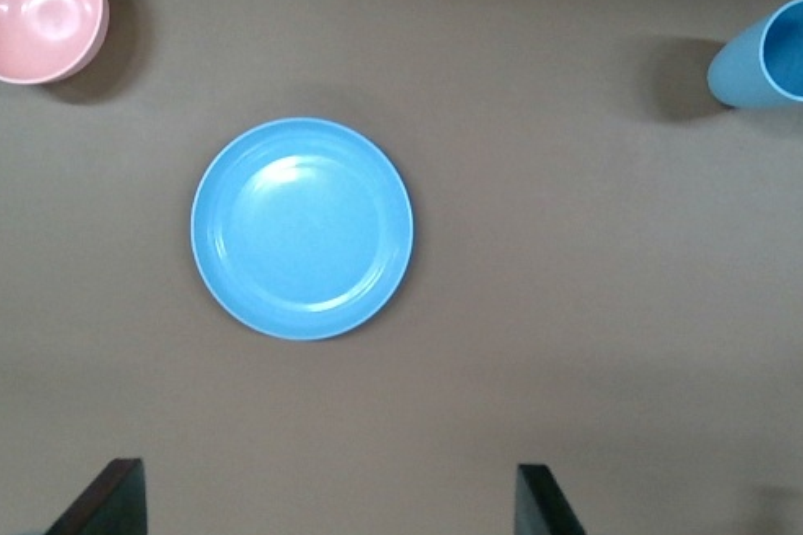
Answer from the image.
1. The blue plate width?
The breadth of the blue plate is about 200 mm.
2. Give me the range from the camera to the blue plate.
The blue plate is at a depth of 578 mm.
